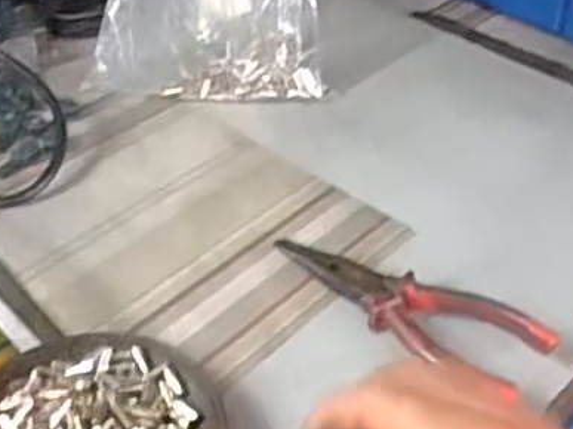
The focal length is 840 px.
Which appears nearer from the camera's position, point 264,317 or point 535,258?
point 264,317

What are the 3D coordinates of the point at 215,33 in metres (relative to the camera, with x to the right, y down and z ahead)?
(-0.050, -0.128, 0.586)

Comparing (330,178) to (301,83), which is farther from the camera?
(301,83)

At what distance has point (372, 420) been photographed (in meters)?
0.278

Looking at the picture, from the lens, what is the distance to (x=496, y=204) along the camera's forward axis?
1.686ft

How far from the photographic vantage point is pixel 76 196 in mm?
497

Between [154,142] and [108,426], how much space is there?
0.769ft

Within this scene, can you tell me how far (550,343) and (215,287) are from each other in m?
0.167

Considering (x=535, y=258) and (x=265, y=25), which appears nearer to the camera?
(x=535, y=258)

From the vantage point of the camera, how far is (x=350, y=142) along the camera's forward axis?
550 millimetres

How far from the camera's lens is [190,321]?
0.422 m

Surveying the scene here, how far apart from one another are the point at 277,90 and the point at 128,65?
107mm

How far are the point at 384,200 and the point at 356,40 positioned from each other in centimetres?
19.1

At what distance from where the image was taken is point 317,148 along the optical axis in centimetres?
54.2

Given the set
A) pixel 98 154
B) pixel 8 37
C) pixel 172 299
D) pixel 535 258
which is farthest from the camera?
pixel 8 37

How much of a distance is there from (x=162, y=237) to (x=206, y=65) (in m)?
0.163

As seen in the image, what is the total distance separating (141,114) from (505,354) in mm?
286

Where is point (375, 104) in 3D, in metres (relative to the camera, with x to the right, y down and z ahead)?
(0.062, -0.077, 0.586)

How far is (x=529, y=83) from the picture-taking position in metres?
0.623

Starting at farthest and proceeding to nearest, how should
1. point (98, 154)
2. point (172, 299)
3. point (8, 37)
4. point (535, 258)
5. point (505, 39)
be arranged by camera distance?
point (505, 39)
point (8, 37)
point (98, 154)
point (535, 258)
point (172, 299)

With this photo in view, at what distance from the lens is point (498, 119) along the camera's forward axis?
58.1 cm

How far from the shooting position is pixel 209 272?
1.473 feet

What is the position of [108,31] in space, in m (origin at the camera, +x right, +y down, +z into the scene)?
(-0.126, -0.129, 0.584)
